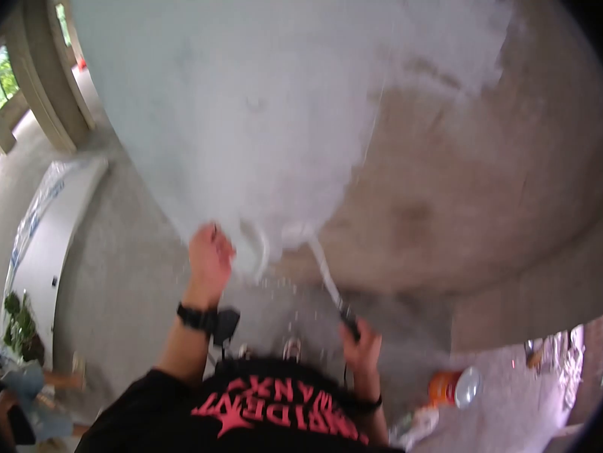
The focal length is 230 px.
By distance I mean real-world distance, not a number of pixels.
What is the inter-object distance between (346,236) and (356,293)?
0.694 meters

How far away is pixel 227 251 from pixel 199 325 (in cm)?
13.6

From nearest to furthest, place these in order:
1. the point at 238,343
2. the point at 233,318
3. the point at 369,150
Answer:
the point at 233,318
the point at 369,150
the point at 238,343

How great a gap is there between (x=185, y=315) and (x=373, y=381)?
363 millimetres

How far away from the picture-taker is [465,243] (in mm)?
944

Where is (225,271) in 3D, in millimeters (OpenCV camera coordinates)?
(-128, 76, 373)

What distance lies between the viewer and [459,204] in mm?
657

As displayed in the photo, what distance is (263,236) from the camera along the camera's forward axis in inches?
20.00

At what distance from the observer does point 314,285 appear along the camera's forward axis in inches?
59.30

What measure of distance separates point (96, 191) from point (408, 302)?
3043 millimetres

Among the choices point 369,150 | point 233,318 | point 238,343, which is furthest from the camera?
point 238,343

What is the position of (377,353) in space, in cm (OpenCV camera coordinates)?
(14.6, 23.7, 37.3)

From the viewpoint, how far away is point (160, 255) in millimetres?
1376

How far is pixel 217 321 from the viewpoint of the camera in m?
0.334

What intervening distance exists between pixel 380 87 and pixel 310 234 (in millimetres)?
302

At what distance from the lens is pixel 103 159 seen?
5.598ft

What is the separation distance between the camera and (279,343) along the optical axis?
129.8 cm

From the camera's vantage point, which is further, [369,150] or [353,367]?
[369,150]

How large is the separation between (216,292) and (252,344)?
1139mm

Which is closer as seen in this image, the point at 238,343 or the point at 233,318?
the point at 233,318

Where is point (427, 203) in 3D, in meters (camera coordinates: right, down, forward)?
(0.398, -0.072, 0.651)

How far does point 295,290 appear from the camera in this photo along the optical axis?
149.2cm
